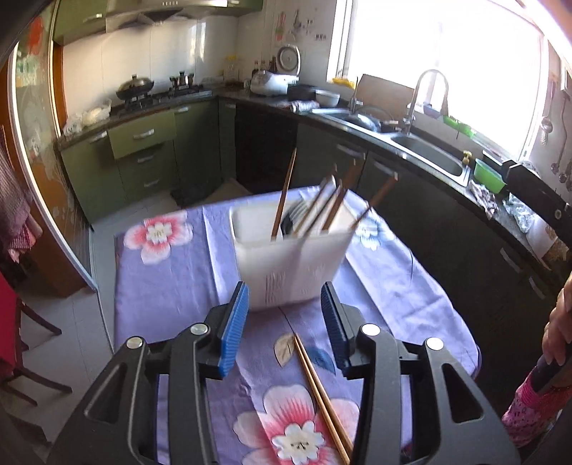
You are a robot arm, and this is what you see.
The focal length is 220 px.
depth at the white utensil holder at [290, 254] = 9.4 in.
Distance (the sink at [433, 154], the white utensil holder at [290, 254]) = 43.1 in.
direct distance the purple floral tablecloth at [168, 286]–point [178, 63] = 84.0 in.
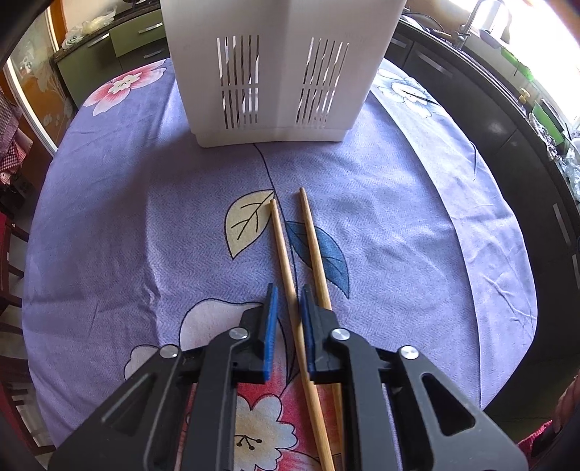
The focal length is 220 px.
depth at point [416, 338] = 4.9 in.
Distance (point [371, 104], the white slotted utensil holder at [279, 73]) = 6.4 in.
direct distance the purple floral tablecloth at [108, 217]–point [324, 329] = 6.9 in.
